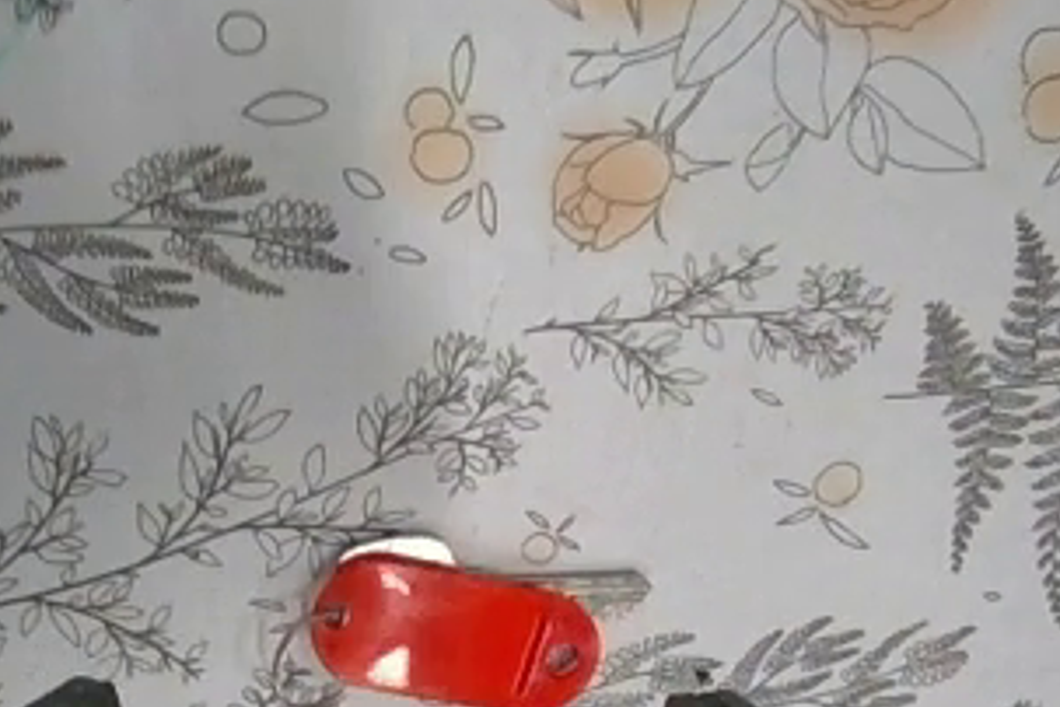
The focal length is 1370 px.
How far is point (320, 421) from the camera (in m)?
0.205
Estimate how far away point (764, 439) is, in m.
0.221
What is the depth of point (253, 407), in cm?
20.2
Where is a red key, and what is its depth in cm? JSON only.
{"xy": [404, 628], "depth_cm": 21.5}
